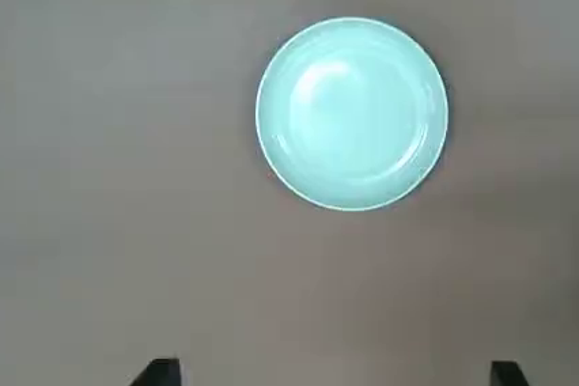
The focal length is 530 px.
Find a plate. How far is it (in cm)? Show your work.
Position in the image: (351, 102)
Edges: (256, 114), (447, 114)
Size in pixels = 447 - 256 = 191 px
Real size ~ 20.0 cm
Distance = focal length * real size / size in pixels = 530 * 20.0 / 191 = 55.5 cm
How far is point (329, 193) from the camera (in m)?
0.571
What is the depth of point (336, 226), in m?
0.598
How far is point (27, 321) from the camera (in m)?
0.625
